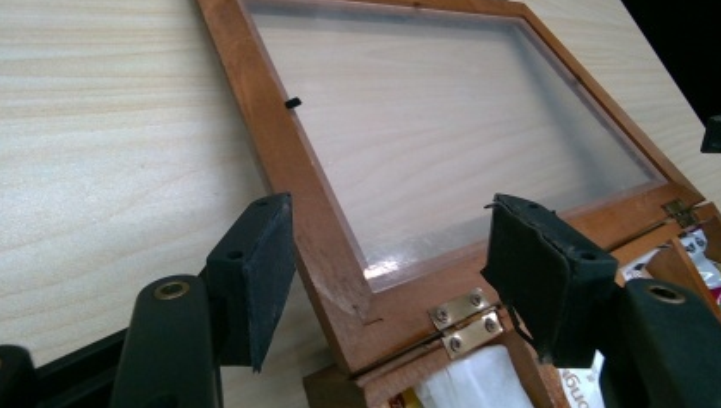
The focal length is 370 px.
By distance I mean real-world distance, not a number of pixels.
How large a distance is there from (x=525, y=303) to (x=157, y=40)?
0.178 m

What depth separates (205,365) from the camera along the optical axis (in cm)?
5.1

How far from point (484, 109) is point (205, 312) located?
234 mm

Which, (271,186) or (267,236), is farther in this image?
(271,186)

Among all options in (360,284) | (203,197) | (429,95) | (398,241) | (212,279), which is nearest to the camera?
(212,279)

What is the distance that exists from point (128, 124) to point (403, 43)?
0.169 metres

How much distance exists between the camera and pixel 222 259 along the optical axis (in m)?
0.069

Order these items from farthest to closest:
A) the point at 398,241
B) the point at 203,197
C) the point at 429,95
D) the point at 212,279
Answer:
the point at 429,95, the point at 398,241, the point at 203,197, the point at 212,279

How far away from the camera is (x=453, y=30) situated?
271 mm

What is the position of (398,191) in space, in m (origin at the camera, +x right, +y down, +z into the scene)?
(0.019, -0.006, 0.191)

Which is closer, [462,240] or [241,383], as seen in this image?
[241,383]

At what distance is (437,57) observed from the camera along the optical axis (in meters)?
0.250

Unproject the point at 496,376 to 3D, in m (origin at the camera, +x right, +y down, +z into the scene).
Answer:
(0.045, 0.057, 0.124)

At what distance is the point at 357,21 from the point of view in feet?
0.745

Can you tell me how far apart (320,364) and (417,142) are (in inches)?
5.00

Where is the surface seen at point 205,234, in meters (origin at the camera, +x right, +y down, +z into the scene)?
(-0.060, 0.012, 0.143)

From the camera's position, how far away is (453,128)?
0.230 meters

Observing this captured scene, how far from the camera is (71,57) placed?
14.5 centimetres

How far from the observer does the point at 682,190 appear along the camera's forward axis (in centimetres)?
22.5

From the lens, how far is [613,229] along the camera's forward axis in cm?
17.6

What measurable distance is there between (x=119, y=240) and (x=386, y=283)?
0.094 m

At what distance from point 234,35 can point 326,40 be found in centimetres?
6.9

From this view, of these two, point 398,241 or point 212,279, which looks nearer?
point 212,279
